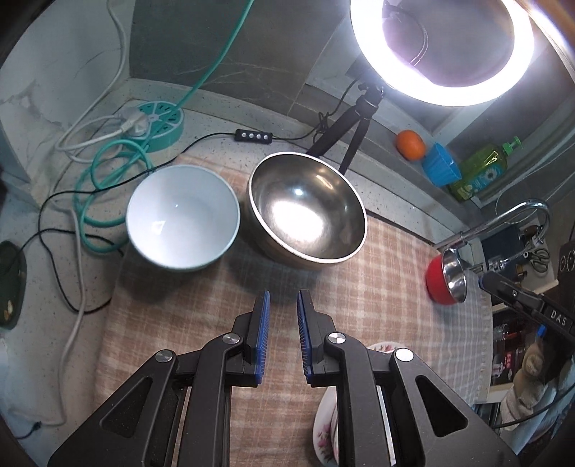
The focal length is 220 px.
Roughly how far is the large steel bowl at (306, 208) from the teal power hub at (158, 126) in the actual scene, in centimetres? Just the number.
25.9

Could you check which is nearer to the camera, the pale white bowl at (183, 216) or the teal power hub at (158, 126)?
pale white bowl

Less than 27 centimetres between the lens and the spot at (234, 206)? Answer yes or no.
yes

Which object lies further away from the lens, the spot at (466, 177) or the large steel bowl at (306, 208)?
spot at (466, 177)

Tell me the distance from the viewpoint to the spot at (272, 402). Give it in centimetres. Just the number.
19.8

